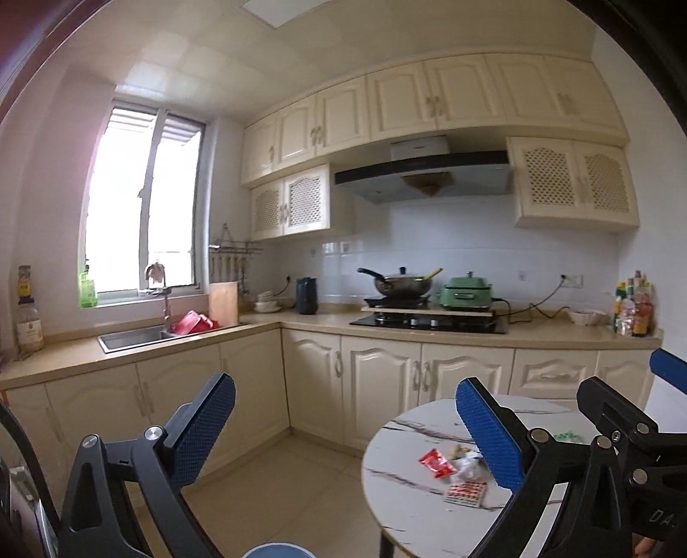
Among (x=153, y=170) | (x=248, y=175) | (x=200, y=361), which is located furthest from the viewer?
(x=248, y=175)

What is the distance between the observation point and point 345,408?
150.5 centimetres

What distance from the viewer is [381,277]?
5.055 feet

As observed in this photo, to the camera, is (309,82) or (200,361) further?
(309,82)

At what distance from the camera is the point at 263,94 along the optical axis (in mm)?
1689

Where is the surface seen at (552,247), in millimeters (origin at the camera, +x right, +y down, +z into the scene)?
(1314, -342, 1363)

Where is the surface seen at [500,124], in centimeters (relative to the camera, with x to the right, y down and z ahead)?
(84.2, -95.3, 108.4)

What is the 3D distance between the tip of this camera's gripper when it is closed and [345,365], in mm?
1380

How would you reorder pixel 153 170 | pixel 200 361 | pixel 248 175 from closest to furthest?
1. pixel 200 361
2. pixel 153 170
3. pixel 248 175

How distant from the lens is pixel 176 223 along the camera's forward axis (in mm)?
1720

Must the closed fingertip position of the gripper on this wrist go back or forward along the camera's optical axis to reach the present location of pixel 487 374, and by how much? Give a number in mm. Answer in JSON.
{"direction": "forward", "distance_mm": 977}

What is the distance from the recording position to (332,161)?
1.74 meters

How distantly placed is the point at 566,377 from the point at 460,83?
5.540ft

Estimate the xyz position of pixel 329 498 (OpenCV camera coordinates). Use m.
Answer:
(-0.071, 0.942, 1.085)

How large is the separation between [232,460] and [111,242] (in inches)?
60.86

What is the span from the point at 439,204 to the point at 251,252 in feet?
4.92

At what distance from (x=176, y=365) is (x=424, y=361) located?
3.765 ft

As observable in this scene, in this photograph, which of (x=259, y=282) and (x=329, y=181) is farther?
(x=259, y=282)

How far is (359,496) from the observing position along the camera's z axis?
1094 mm

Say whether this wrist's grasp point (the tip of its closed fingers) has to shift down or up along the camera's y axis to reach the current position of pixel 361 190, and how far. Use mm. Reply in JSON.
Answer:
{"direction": "up", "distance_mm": 734}

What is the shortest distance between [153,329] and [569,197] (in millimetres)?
2453

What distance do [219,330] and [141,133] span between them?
1669 mm

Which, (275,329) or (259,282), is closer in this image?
(275,329)

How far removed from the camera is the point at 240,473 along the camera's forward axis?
1.21m

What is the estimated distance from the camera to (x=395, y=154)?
1441 mm

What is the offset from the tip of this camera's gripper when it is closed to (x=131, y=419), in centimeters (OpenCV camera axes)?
(-89.5, 46.2, 70.0)

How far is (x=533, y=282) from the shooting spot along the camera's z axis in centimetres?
144.1
